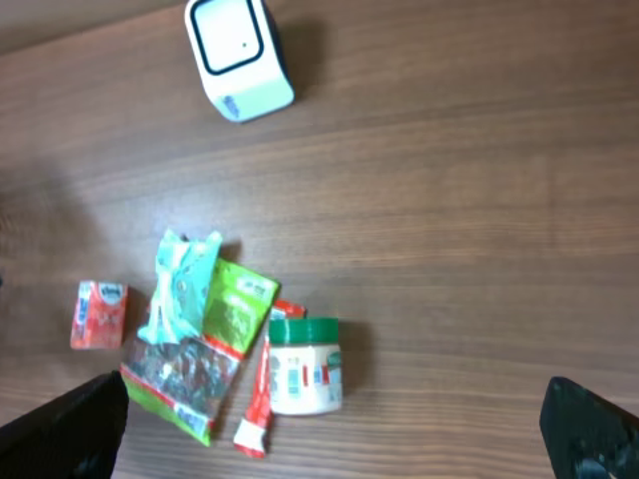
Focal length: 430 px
Prompt: If you subtract the horizontal image position of the small red packet @ (x=103, y=297) from that of the green cap @ (x=313, y=330), measured from the left edge, is the result positive?
Response: Yes.

Prompt: Counting the green cap @ (x=313, y=330) and the small red packet @ (x=103, y=297), how many lie further left in the image than the small red packet @ (x=103, y=297): none or one?
Response: None.

